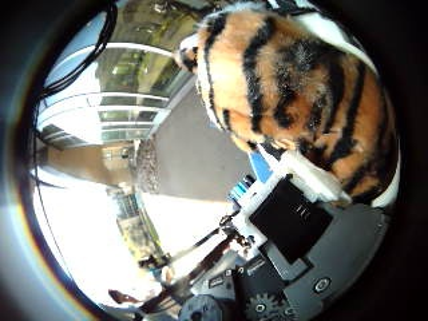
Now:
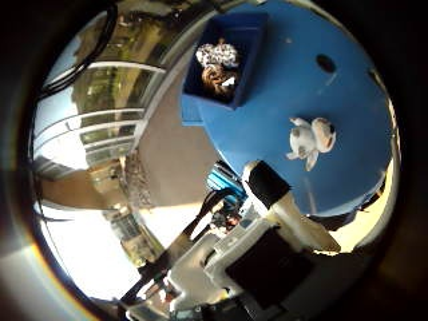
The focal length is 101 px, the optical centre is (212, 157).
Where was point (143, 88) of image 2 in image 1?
[171, 78]
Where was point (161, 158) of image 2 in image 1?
[176, 150]
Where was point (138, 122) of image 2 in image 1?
[160, 110]
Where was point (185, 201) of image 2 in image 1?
[192, 196]
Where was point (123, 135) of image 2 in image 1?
[142, 120]
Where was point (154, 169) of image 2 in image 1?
[167, 158]
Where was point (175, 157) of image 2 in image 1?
[192, 152]
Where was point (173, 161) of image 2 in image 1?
[188, 155]
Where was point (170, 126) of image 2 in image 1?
[193, 121]
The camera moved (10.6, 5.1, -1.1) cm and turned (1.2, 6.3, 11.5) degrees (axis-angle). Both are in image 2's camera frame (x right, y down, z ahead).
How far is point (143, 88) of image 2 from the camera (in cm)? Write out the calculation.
In image 1: (171, 78)
Lens distortion: too large to triangulate
Depth by eye ≈ 145.2 cm
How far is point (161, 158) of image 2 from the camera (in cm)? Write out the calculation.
In image 1: (176, 150)
Lens distortion: small
Corrected for the turn = (176, 150) rotated by (-1.2, -6.3, -11.5) degrees = (163, 161)
Shift in y = 161 - 158 = 3 px, too small to triangulate
Depth by eye ≈ 228.2 cm
